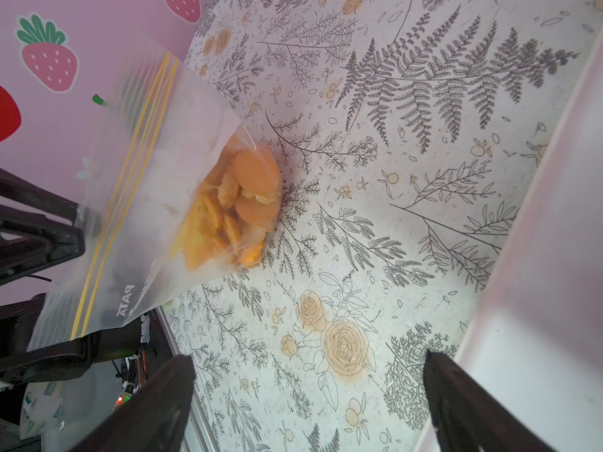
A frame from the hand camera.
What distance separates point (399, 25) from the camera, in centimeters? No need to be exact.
About 21 cm.
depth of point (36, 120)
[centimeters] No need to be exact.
About 46 cm.
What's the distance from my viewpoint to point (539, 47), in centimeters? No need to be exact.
About 15 cm.
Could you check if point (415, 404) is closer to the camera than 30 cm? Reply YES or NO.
YES.
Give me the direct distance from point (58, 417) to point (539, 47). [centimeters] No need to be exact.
About 96 cm.
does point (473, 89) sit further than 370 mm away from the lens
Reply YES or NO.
NO.
